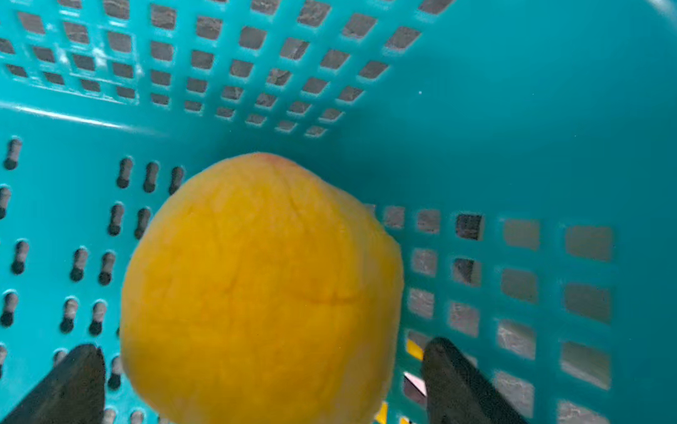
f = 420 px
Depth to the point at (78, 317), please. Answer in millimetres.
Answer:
133 mm
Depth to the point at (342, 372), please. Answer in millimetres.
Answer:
98 mm
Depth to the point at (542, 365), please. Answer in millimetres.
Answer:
106 mm
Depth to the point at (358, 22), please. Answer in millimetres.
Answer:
95 mm
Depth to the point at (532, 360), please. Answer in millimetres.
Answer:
108 mm
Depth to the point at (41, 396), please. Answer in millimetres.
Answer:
75 mm
